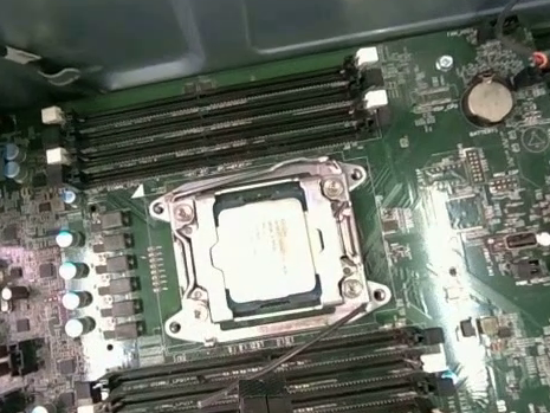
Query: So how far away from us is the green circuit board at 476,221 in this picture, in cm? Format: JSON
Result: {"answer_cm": 22.1}
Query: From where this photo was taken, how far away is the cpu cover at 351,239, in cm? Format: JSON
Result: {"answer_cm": 21.5}
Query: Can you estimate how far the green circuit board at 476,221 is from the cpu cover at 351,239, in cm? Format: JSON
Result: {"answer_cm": 5.8}
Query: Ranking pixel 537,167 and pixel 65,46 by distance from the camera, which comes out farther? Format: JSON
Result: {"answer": "pixel 537,167"}
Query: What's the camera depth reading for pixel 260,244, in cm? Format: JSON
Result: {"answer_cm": 21.1}
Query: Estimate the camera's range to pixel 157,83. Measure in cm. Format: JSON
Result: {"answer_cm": 23.0}
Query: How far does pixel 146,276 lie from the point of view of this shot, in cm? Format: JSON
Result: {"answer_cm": 21.5}
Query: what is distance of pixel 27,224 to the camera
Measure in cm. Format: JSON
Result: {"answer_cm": 21.8}
